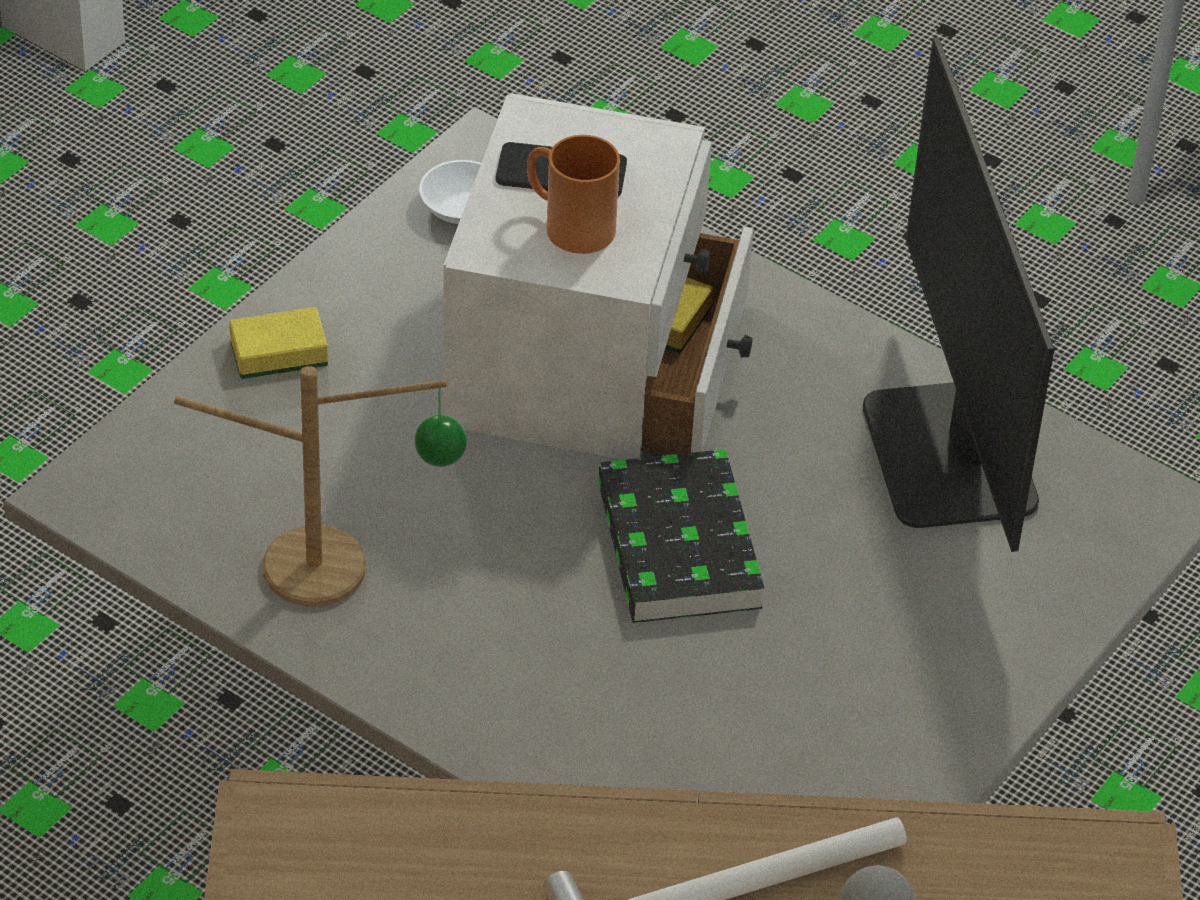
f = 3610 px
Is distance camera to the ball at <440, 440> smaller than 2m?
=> no
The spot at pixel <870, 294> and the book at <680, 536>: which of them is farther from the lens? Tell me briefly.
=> It would be the spot at pixel <870, 294>.
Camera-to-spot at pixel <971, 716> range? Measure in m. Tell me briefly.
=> The depth is 3.97m.
